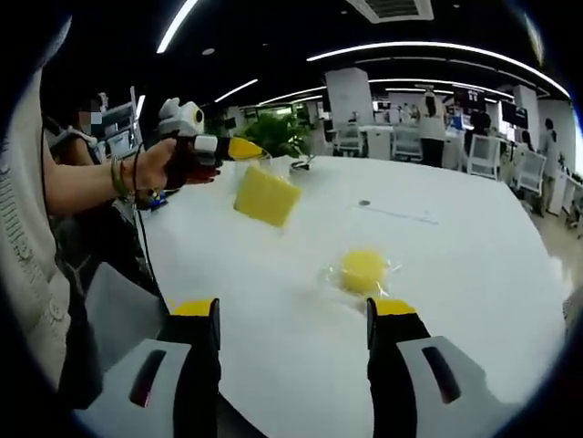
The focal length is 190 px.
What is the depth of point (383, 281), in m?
0.286
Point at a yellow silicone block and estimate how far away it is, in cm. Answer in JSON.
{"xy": [268, 198], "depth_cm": 26.6}
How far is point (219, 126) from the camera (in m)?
5.522
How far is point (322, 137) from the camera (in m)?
4.717
